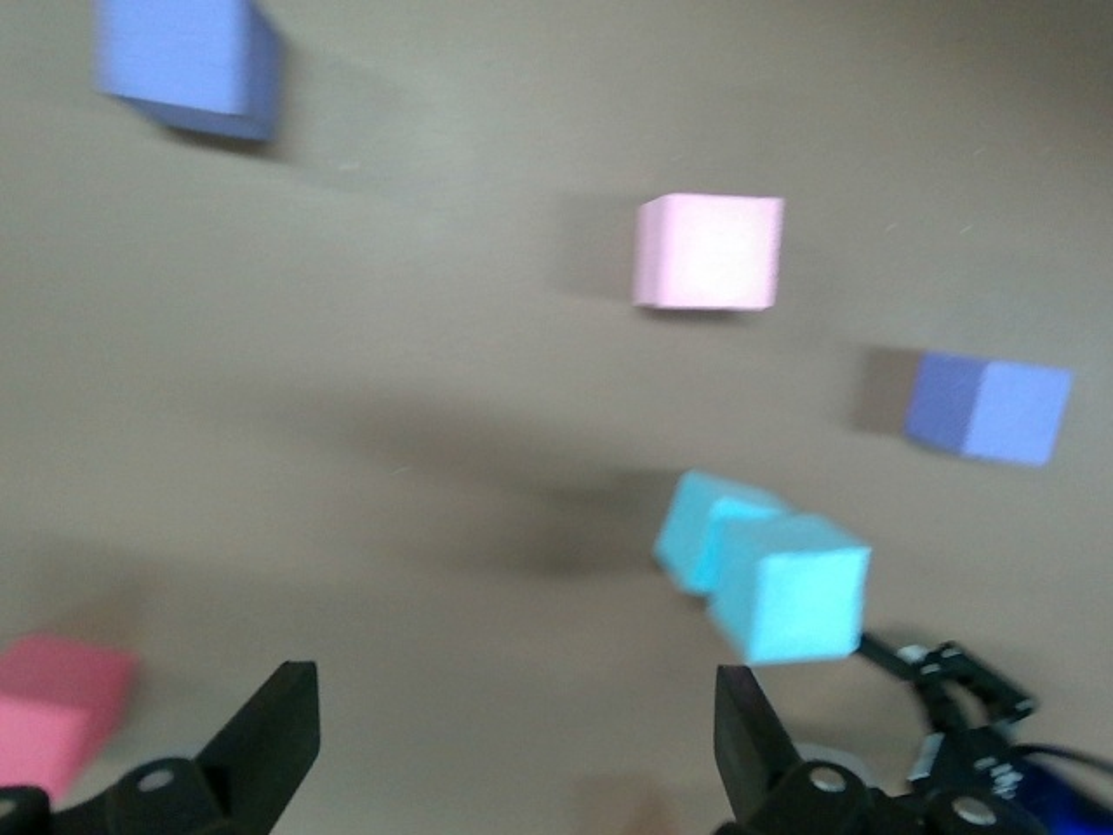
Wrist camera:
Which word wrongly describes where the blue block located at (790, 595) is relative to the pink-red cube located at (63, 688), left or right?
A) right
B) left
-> B
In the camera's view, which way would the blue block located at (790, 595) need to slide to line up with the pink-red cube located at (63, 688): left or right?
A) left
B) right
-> A
